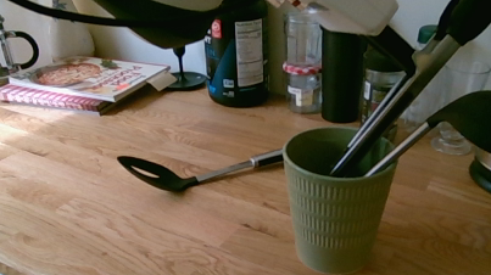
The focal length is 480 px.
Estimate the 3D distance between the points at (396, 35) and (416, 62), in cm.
4.0
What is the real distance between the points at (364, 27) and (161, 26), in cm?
17.4
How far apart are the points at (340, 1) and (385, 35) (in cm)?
10.9
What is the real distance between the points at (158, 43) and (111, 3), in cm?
4.9
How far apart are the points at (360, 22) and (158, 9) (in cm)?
17.0
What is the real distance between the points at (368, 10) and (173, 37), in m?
0.168
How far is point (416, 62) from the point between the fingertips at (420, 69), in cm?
1.7
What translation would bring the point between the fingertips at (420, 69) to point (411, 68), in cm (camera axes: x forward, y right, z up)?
-1.1, -1.4, -0.1
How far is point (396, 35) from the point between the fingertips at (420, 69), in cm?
5.6
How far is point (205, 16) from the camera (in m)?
0.401
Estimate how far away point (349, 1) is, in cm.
41.1
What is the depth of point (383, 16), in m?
0.420
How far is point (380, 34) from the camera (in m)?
0.501
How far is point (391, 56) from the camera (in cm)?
51.5
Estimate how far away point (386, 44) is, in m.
0.508
